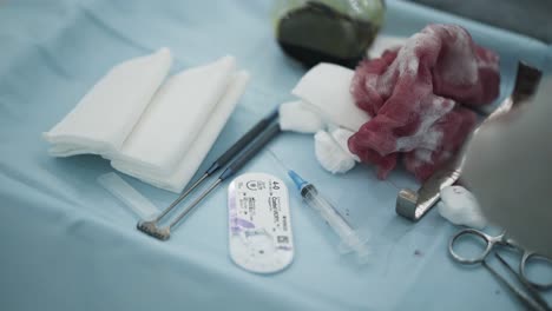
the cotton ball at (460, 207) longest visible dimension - 5 centimetres
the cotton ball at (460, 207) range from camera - 78 centimetres
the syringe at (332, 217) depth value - 80 centimetres
